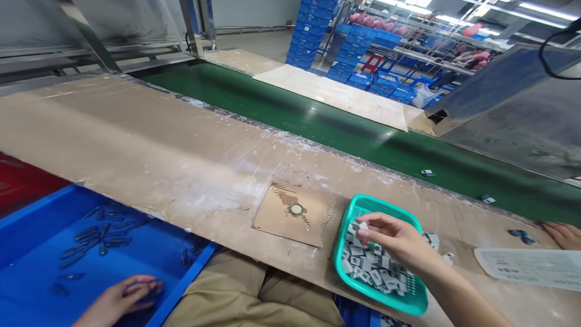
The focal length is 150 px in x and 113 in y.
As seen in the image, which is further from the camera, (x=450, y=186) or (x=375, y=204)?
(x=450, y=186)

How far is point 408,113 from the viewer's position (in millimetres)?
956

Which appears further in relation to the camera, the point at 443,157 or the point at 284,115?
the point at 443,157

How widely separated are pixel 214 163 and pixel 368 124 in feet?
2.216

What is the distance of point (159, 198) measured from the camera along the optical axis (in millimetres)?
289

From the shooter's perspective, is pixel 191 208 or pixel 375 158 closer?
pixel 191 208

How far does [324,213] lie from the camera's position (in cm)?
34.8

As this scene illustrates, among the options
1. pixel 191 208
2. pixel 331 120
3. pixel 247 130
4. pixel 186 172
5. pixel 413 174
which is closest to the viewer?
pixel 191 208

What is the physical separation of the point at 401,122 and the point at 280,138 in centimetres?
69.4

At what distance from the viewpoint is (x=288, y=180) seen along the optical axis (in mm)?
393

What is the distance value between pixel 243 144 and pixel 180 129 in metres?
0.184

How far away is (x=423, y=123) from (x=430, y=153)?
368mm

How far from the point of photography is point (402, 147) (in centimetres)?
64.3

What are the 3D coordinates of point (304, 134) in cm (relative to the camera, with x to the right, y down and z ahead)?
(4.8, -13.3, 54.4)

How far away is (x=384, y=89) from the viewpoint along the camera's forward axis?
287.4cm

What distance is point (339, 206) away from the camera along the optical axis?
0.377 meters

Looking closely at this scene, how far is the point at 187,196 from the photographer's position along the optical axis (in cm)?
30.3

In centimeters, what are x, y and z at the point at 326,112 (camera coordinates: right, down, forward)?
(15.4, -29.1, 68.9)

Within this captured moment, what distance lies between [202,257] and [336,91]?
108.0cm

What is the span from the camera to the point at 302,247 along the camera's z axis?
297mm

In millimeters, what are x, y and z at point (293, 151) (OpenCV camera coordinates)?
(6, -46, 467)

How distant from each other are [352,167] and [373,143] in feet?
0.712

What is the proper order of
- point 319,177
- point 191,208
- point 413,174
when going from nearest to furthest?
point 191,208
point 319,177
point 413,174
